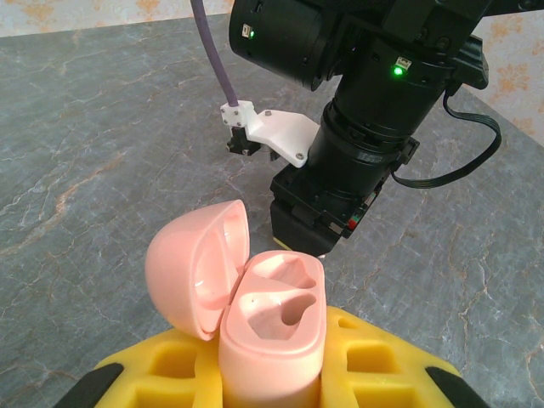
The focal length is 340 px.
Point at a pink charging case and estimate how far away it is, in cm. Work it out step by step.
Location: (274, 317)
Edges: (155, 304), (325, 304)
Size in pixels = 325 − 155 = 170 px
Real size ≈ 3.6 cm
Distance = focal length × real size ÷ size in pixels = 340 × 3.6 ÷ 170 = 7.2 cm
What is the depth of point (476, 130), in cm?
52.1
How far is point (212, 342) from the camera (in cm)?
7.0
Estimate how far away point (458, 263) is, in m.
0.357
